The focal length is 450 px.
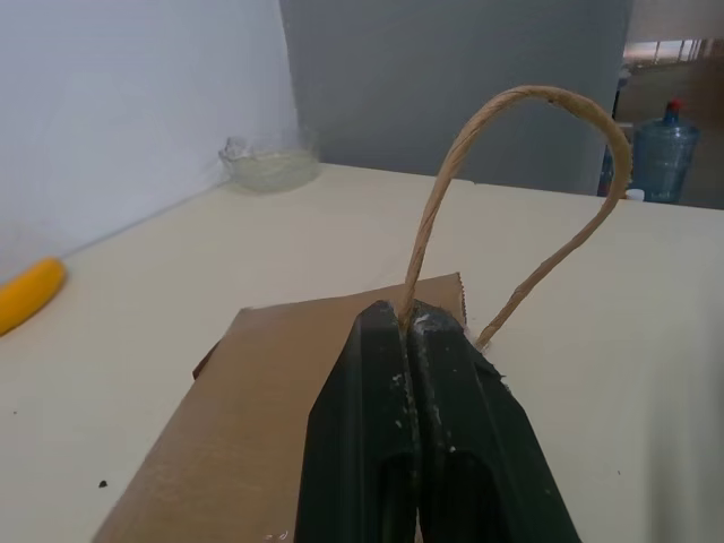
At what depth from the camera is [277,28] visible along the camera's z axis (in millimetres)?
803

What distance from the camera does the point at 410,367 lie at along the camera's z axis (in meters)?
0.071

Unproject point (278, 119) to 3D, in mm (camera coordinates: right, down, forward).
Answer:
(-160, -295, 848)

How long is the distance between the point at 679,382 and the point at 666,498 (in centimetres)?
9.5

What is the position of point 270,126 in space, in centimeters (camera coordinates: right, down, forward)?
(-17.3, -27.8, 83.5)

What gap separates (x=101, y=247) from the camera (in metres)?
0.612

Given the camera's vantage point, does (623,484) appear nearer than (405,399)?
No

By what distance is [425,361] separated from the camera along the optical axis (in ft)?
0.228

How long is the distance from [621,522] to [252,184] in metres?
0.651

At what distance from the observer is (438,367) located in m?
0.068

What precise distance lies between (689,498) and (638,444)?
0.118 feet

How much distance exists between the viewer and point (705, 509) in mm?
231

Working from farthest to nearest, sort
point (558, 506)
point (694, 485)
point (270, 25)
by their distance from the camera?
1. point (270, 25)
2. point (694, 485)
3. point (558, 506)

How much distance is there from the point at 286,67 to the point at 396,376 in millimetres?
883

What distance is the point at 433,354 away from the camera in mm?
71

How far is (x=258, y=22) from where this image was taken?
0.768 m

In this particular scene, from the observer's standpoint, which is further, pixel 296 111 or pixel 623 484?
pixel 296 111

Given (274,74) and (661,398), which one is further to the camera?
(274,74)

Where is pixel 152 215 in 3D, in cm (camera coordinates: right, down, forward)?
(-32.5, -9.0, 68.4)

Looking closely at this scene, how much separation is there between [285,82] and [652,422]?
797mm

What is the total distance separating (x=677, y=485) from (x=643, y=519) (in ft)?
0.104

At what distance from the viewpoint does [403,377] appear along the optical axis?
6.7cm

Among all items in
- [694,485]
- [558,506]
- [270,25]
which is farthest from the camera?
[270,25]
